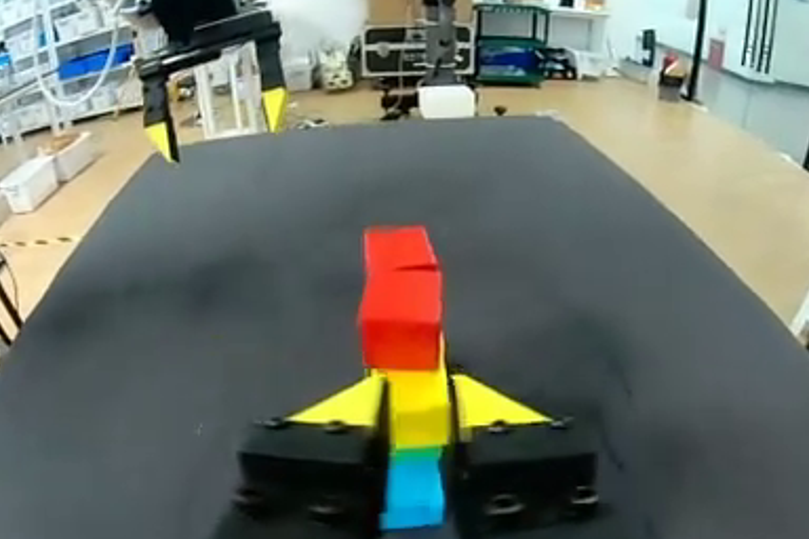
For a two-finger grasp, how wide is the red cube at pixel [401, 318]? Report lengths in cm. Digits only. 3.0
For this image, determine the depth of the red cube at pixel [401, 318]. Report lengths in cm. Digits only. 15.7
